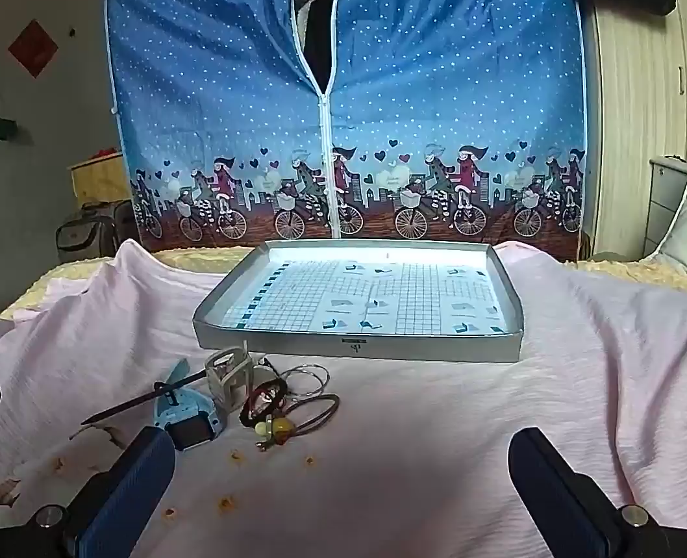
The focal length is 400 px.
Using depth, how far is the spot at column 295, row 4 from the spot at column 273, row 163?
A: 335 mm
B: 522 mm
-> B: 522 mm
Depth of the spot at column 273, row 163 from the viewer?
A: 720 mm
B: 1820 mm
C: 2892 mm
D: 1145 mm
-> D: 1145 mm
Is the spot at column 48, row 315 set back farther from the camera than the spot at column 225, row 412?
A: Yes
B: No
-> A: Yes
